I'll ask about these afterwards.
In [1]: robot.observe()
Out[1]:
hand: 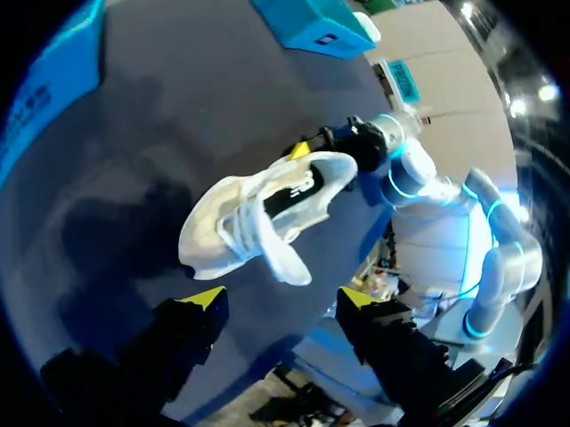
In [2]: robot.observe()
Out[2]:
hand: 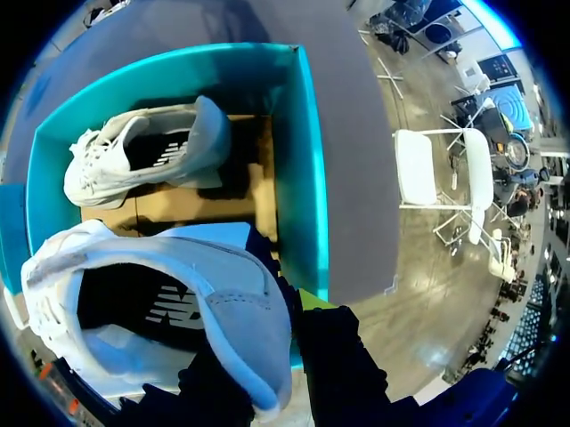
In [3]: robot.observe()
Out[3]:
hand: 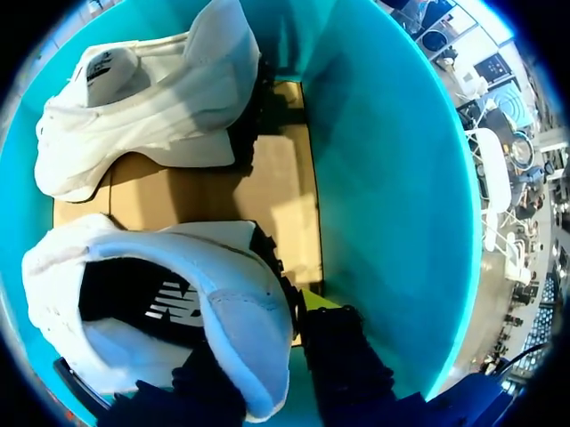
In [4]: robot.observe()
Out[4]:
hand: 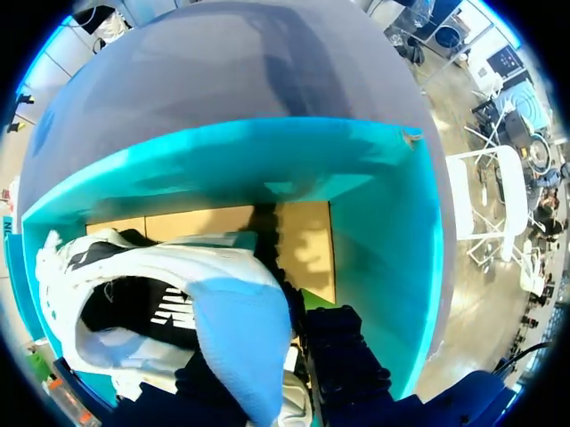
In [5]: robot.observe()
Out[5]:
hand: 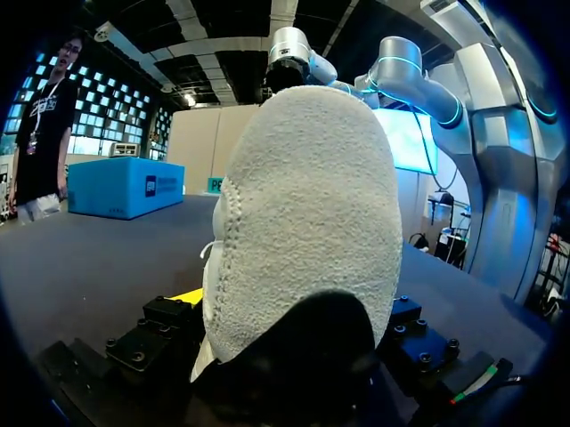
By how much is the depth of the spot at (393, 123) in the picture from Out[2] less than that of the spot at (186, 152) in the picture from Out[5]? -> 104.9 centimetres
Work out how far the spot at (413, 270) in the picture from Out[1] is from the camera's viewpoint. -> 222.7 centimetres
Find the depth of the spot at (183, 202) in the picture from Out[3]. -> 14.7 centimetres
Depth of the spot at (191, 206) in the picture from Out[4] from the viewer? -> 16.5 centimetres
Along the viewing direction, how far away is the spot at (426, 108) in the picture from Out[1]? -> 133.7 centimetres
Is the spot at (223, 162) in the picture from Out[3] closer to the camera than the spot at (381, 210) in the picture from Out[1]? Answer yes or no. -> Yes
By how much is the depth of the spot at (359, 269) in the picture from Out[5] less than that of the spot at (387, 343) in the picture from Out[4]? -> 3.6 centimetres
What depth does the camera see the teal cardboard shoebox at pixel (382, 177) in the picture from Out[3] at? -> 8.2 centimetres
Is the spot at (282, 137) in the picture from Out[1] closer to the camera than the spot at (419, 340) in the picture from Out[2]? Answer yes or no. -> Yes
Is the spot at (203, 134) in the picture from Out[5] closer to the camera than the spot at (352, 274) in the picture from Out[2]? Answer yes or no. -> No
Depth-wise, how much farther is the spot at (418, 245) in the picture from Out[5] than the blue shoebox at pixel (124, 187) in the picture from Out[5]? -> 180.6 centimetres
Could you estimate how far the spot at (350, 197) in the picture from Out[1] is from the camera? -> 47.0 centimetres
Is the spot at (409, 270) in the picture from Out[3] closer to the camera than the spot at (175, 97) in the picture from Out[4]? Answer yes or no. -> Yes
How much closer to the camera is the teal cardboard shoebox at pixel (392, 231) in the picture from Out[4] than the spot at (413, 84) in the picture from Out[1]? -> 91.9 centimetres
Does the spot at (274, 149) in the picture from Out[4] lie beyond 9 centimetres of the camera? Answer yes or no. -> No
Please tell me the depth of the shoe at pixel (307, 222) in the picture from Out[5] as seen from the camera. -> 5.0 centimetres
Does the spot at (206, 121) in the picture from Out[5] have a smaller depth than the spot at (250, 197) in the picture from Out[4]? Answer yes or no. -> No
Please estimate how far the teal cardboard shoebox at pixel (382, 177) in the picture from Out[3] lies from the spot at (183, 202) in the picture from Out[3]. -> 15.1 centimetres
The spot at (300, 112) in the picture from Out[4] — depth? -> 20.3 centimetres
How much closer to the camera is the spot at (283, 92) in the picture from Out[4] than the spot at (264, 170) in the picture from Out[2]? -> 4.8 centimetres
